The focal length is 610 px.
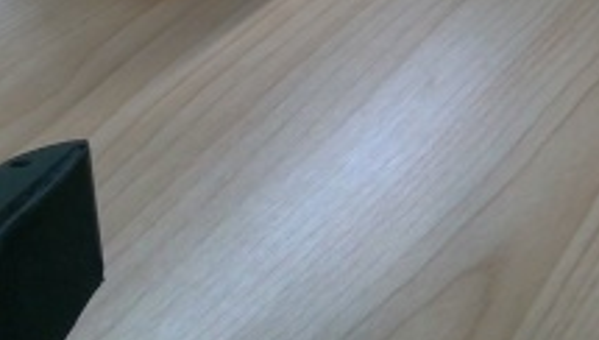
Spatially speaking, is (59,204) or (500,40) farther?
(500,40)

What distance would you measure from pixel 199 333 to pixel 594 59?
0.14 m

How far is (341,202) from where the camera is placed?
16.1 cm

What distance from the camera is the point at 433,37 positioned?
0.19 metres

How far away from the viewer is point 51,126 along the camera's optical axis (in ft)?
0.58

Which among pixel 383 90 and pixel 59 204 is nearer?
pixel 59 204

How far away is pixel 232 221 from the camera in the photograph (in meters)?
0.16

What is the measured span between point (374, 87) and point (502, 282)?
0.07 metres

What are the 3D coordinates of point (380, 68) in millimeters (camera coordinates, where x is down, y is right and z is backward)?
(-31, 25, -182)

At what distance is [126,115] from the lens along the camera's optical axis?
177 millimetres

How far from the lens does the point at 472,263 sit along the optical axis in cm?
15.2

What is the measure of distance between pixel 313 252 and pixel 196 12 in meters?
0.09

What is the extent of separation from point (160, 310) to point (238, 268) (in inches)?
0.82

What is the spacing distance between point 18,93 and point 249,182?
77 mm

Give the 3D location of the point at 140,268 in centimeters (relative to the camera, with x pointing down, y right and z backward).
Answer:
(2.4, -4.0, -15.5)

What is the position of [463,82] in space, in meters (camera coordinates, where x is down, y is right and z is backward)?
(-0.026, 0.049, -0.179)

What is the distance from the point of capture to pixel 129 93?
181 mm

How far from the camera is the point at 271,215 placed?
0.525ft

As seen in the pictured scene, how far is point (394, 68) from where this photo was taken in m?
0.18

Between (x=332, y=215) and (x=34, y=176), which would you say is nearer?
(x=34, y=176)

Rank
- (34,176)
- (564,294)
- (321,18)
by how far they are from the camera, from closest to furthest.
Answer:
(34,176)
(564,294)
(321,18)

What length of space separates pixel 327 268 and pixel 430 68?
0.07m

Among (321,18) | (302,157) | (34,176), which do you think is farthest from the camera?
(321,18)
